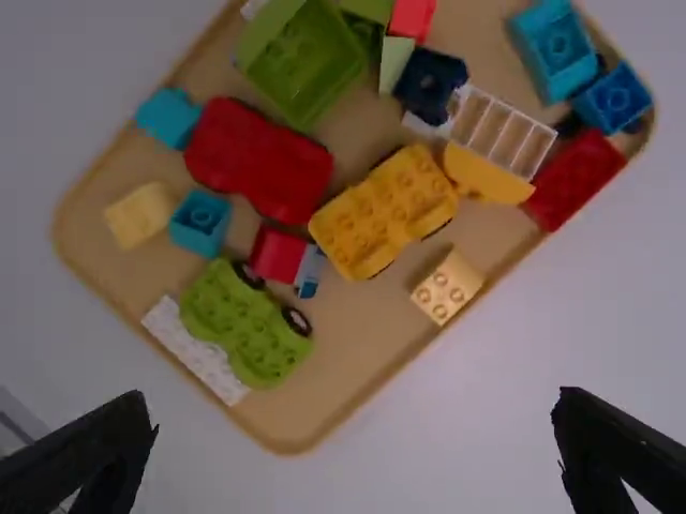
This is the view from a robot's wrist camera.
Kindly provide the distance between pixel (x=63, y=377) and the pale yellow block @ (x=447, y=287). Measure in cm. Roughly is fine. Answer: Around 32 centimetres, point to point.
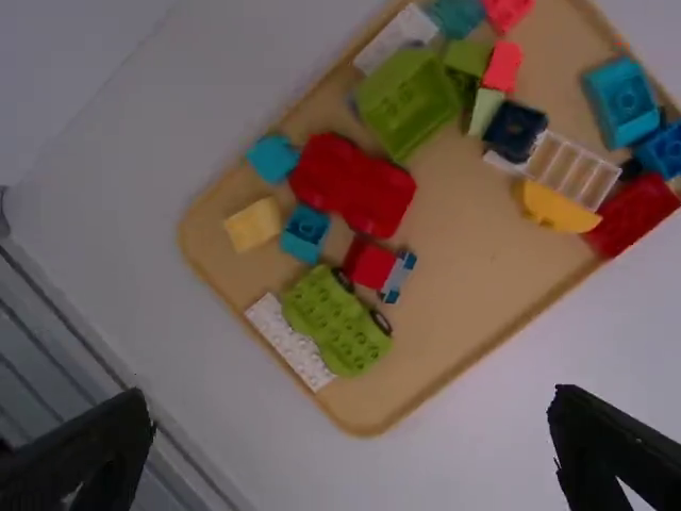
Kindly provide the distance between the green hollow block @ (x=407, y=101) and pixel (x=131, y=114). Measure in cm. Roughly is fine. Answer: Around 25 centimetres, point to point.
